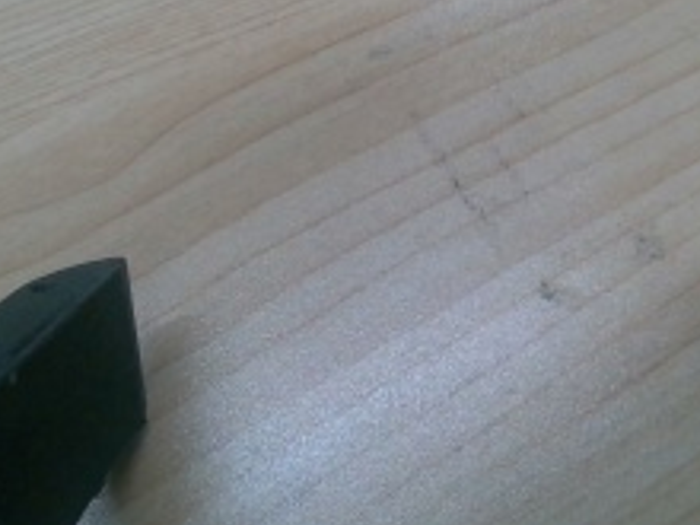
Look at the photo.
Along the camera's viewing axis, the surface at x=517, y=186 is 11.0 cm out.
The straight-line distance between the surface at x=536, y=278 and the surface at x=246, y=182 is 4.9 cm.
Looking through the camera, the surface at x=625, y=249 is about 10.4 cm away.
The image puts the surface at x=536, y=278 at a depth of 10.3 cm.
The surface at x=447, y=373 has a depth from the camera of 9.8 cm.
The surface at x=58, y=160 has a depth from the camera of 11.9 cm.
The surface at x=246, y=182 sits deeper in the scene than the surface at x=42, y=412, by 4.5 cm.
